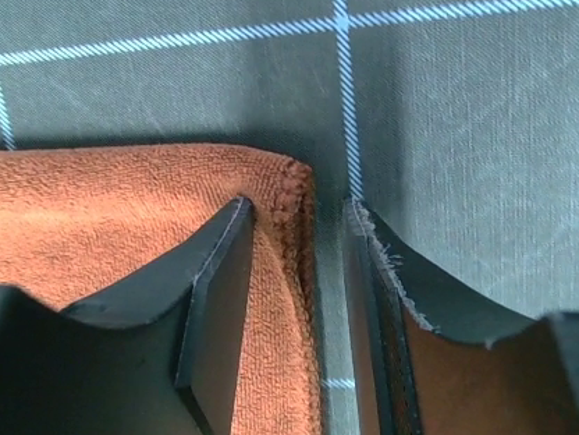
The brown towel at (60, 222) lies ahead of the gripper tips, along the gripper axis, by 0.2 in.
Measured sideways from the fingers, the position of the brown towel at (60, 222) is 2.8 in left.
